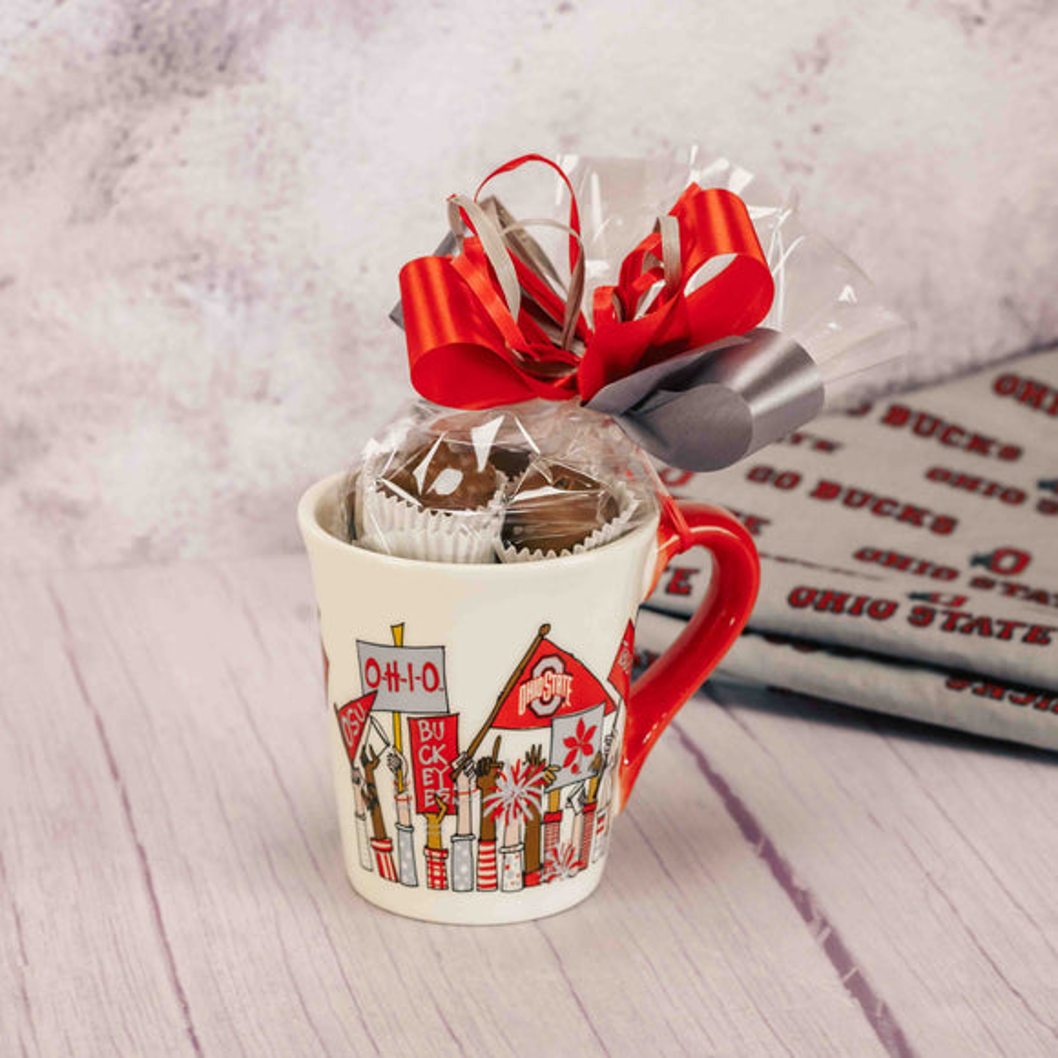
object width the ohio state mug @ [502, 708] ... 118 mm
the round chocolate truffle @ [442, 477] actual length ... 31 mm
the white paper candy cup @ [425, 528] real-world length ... 37 mm
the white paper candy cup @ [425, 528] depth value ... 591 mm
